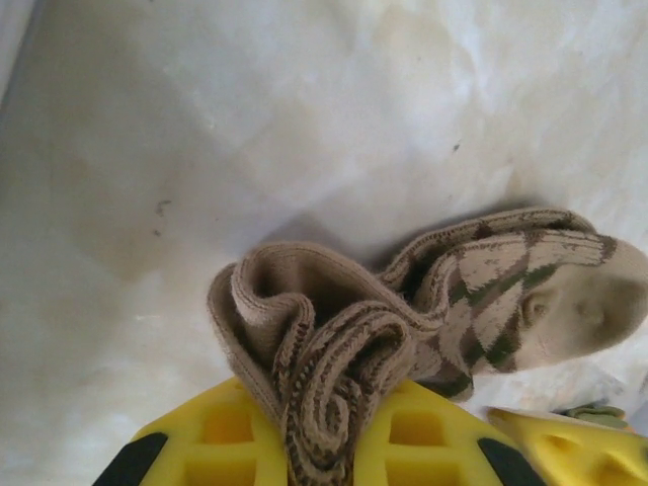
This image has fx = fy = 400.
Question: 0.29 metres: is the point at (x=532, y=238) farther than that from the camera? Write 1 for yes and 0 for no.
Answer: 0

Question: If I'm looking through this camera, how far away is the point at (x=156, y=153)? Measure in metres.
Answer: Close to 0.07 metres.

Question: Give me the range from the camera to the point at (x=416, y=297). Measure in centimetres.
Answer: Looks like 12 centimetres.

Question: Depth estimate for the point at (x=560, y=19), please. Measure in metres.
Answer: About 0.11 metres from the camera.

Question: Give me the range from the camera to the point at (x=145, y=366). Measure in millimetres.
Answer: The point at (x=145, y=366) sits about 98 millimetres away.

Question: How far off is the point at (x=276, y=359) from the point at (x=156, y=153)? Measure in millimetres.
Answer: The distance is about 46 millimetres.

